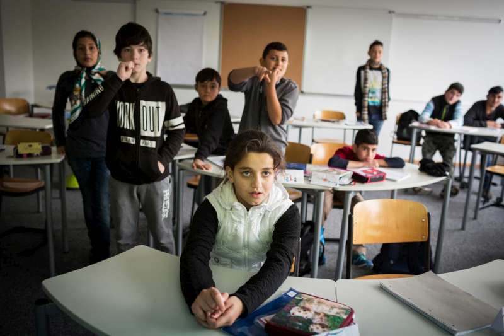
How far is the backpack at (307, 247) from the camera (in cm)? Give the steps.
Edges: (310, 220), (308, 273)
Real size: about 31.8 cm
Apparent size = sqrt((310 - 308)^2 + (273 - 220)^2) = 53 px
Focal length: about 430 px
Depth = focal length * real size / apparent size = 430 * 31.8 / 53 = 258.0 cm
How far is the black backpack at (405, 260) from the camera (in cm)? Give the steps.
Edges: (372, 260), (431, 258)
Real size: about 32.4 cm
Apparent size = sqrt((431 - 372)^2 + (260 - 258)^2) = 59 px
Depth = focal length * real size / apparent size = 430 * 32.4 / 59 = 236.1 cm
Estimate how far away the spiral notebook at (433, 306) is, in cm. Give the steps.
Edges: (397, 278), (487, 328)
Real size: about 28.0 cm
Apparent size = sqrt((487 - 397)^2 + (328 - 278)^2) = 103 px
Depth = focal length * real size / apparent size = 430 * 28.0 / 103 = 116.9 cm
